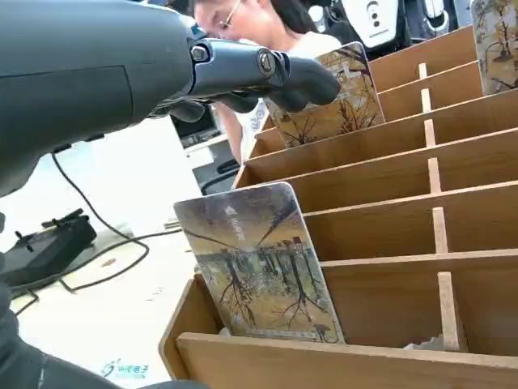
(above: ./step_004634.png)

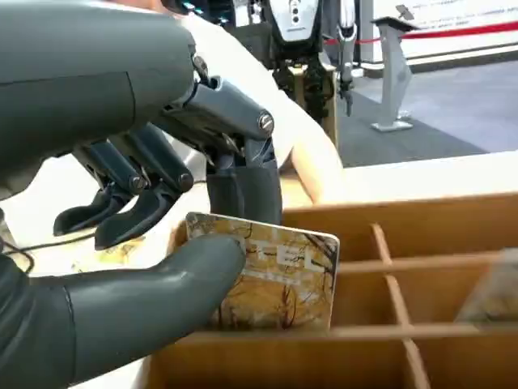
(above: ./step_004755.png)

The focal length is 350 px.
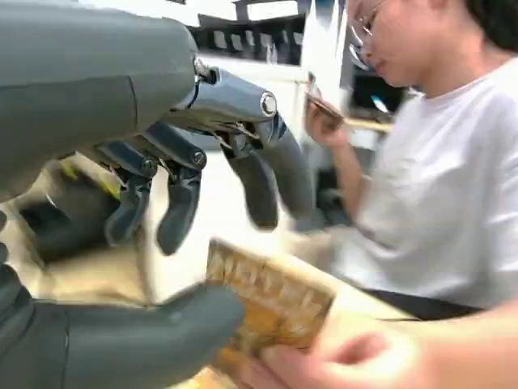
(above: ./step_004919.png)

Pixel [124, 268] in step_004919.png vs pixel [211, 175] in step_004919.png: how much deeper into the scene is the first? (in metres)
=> It's 0.084 m deeper.
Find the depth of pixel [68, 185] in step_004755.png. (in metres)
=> It's about 0.490 m away.
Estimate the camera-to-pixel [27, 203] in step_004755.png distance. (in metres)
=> Roughly 0.417 m.
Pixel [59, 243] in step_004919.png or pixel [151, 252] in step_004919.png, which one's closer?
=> Pixel [151, 252] in step_004919.png is closer to the camera.
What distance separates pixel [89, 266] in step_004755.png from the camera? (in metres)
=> I'd say 0.371 m.
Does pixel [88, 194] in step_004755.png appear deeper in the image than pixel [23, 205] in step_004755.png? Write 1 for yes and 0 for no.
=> 1
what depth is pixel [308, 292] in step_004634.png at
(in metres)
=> Depth: 0.119 m.
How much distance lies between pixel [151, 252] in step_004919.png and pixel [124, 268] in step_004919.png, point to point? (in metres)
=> Close to 0.125 m.
